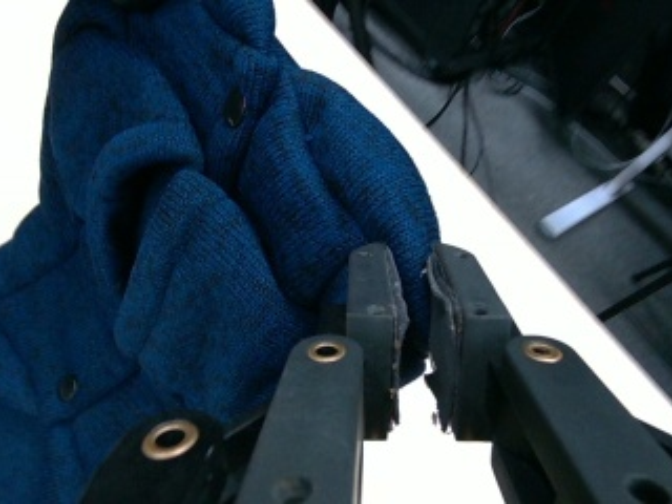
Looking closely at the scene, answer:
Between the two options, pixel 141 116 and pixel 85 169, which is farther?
pixel 85 169

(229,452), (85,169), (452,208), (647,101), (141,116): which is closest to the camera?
(229,452)

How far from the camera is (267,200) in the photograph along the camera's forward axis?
10.4 cm

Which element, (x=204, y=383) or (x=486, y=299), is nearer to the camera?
(x=486, y=299)

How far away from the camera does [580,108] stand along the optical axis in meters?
1.477

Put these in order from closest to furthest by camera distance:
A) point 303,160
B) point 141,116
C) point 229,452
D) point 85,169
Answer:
point 229,452 → point 303,160 → point 141,116 → point 85,169

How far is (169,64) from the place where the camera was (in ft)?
0.425

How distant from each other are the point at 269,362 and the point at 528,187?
1552 millimetres

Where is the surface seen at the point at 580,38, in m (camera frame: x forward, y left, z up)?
(1.594, -0.893, 0.779)

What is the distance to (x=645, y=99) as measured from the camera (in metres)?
1.684

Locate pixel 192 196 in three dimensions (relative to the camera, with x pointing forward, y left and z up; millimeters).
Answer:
(104, 32, 12)

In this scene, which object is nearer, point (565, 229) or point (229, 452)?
point (229, 452)

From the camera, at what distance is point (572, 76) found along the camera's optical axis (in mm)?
1583

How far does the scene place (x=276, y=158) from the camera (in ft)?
0.330

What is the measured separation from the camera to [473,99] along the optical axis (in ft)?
5.471

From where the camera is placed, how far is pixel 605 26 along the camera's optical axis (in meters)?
1.467

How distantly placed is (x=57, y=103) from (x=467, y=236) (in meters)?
0.327

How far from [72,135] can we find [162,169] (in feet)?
0.157

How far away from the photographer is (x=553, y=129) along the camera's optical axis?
170.1 cm

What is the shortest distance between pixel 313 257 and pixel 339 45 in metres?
0.466

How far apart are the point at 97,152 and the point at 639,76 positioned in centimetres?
208.3

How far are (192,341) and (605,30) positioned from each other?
1.813 metres

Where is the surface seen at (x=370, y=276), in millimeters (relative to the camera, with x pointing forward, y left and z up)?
(86, -7, -5)
